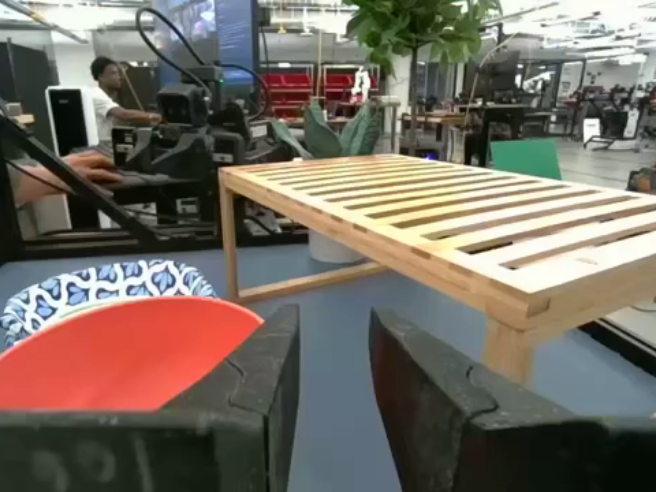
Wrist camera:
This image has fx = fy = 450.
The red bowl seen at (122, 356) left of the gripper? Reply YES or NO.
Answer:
YES
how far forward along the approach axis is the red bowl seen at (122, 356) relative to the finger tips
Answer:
145 millimeters
